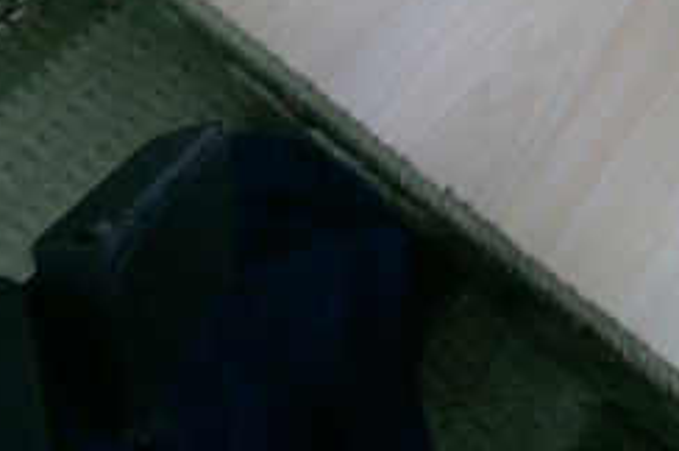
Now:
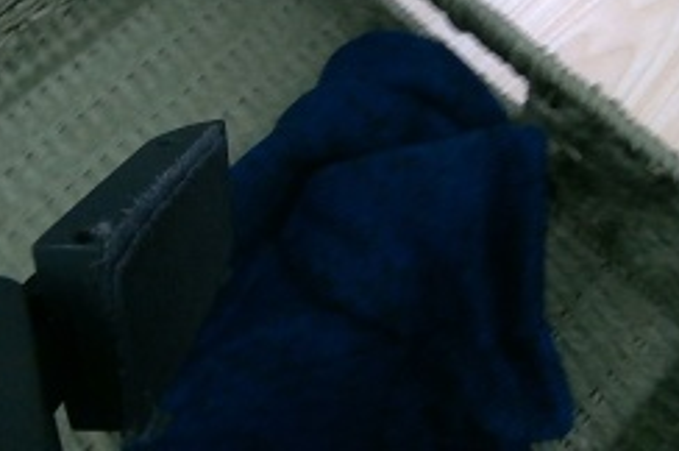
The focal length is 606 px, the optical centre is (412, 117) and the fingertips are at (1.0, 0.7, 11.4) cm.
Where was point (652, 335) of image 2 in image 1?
[565, 400]
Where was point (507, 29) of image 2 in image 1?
[353, 128]
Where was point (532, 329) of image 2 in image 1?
[402, 449]
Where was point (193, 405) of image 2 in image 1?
out of view
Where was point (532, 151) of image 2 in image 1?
[388, 258]
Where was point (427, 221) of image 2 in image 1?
[279, 348]
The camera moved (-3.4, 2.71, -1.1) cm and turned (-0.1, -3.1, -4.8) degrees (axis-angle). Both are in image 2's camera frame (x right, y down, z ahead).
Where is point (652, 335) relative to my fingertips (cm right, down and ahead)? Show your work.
In image 1: (565, 400)
Lens distortion: small
Without the rotation = (565, 400) rotated by (0.1, 3.1, 4.8) degrees = (576, 416)
Disparity in y = 416 - 335 = 81 px
Pixels from centre = 416 - 117 = 299 px
Depth = (focal length * move down - pixels from centre * move ahead) / disparity = (606 * 2.71 - 299 * (-1.1)) / 81 = (1642.26 - (-328.9)) / 81 = 1971.16 / 81 = 24.3 cm
Right of the camera = (x - centre x) * depth / focal length = (652 - 412) * 24.3 / 606 = 9.6 cm
Down from the camera = (y - centre y) * depth / focal length = (335 - 117) * 24.3 / 606 = 8.7 cm
From the fingertips = (right, down, depth) - fingertips = (9.6, 8.7, 24.3) - (1.0, 0.7, 11.4) = (8.6, 8.0, 12.9) cm
Between the fingers? no
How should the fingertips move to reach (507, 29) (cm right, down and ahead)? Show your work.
In image 1: (353, 128)
Lens distortion: small
Without the rotation = (353, 128) rotated by (0.1, 3.1, 4.8) degrees = (385, 123)
Disparity in x = 385 - 507 = -122 px
Pixels from centre = 385 - 412 = -27 px
Depth = (focal length * move right - pixels from centre * move ahead) / disparity = (606 * (-3.4) - (-27) * (-1.1)) / (-122) = (-2060.4 - 29.7) / (-122) = -2090.1 / (-122) = 17.1 cm
Right of the camera = (x - centre x) * depth / focal length = (507 - 412) * 17.1 / 606 = 2.7 cm
Down from the camera = (y - centre y) * depth / focal length = (29 - 117) * 17.1 / 606 = -2.5 cm
From the fingertips = (right, down, depth) - fingertips = (2.7, -2.5, 17.1) - (1.0, 0.7, 11.4) = (1.7, -3.2, 5.7) cm
Between the fingers? no
